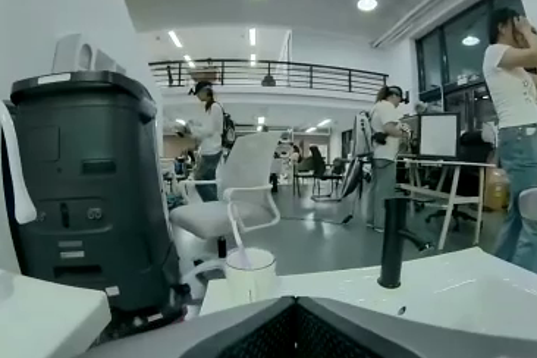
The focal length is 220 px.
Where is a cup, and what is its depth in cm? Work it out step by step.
Position in the image: (245, 280)
Edges: (226, 277), (275, 274)
Size in pixels = √((275 - 226)² + (277 - 274)²) = 49 px
True size ≈ 6.8 cm
Distance from the camera = focal length · true size / size in pixels = 220 · 6.8 / 49 = 30.5 cm
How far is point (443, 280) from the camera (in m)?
0.386
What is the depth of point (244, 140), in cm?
139.2
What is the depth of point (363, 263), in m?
1.464
